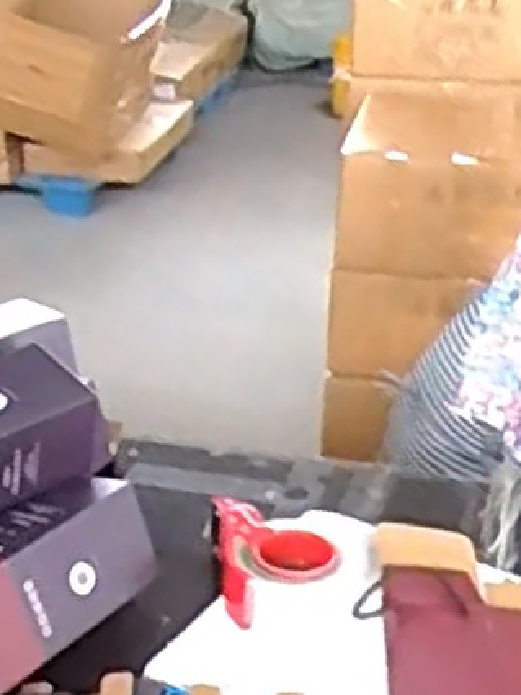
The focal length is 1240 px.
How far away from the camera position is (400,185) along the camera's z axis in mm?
2118

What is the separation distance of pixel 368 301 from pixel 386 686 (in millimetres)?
1326

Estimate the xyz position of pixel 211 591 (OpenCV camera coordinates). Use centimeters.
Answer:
(-4.6, 22.9, 116.0)

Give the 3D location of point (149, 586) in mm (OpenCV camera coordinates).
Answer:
(-101, 218, 1122)

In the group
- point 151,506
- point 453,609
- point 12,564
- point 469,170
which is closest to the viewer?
point 12,564

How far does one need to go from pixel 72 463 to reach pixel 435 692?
377 mm

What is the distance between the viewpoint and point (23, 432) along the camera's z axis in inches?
41.27

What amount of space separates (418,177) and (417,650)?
115.1 cm

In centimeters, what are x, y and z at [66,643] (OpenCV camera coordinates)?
(-16.6, 25.3, 104.8)

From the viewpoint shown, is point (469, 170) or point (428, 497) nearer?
point (428, 497)

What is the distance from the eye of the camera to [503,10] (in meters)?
2.463

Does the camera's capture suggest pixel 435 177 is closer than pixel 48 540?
No

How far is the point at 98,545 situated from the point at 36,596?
0.077m

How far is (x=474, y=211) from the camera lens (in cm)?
214.7

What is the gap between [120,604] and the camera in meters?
1.093

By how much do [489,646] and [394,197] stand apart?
1171mm

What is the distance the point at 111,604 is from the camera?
3.555 ft

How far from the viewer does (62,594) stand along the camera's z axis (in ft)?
3.425

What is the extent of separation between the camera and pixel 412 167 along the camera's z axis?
2.093 m

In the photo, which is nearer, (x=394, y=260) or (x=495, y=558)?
(x=495, y=558)

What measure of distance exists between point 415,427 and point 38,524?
1.011 metres

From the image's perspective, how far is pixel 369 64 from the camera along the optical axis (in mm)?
2514

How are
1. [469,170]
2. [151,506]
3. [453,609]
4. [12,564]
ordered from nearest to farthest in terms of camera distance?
[12,564], [453,609], [151,506], [469,170]
